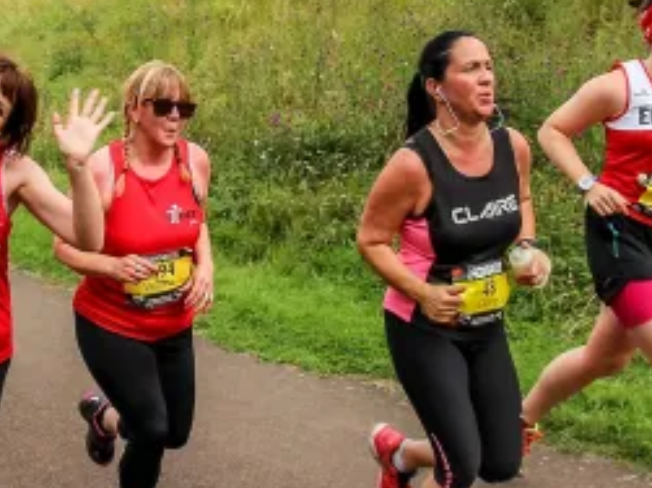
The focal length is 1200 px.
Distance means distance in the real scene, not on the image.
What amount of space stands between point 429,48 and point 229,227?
18.2ft

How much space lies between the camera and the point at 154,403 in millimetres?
4595

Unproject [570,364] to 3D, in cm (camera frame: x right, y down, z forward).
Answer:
(109, 55, 570)

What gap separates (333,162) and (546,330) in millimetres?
2994

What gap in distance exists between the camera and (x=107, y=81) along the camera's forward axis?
1442cm

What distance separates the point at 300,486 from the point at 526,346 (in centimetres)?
226

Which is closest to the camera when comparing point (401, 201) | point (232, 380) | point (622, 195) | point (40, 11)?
point (401, 201)

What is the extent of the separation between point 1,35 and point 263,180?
936 cm

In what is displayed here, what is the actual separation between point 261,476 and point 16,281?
4386mm

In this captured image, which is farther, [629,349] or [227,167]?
[227,167]

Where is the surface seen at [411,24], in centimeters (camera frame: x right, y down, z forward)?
(80, -207, 1147)

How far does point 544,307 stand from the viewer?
7.84 m

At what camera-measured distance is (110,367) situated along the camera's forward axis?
15.1 feet

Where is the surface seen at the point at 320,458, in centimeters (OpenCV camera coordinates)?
(-3, 105, 600)

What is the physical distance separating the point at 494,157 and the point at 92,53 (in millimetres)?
11825

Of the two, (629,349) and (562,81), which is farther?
(562,81)

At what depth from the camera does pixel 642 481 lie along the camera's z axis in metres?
5.77

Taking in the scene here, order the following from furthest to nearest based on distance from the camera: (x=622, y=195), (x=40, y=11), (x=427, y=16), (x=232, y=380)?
(x=40, y=11)
(x=427, y=16)
(x=232, y=380)
(x=622, y=195)

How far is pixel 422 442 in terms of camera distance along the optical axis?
4910 millimetres

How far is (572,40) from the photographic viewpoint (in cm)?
1056

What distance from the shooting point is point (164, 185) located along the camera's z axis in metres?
4.70

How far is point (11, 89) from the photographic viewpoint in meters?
3.90
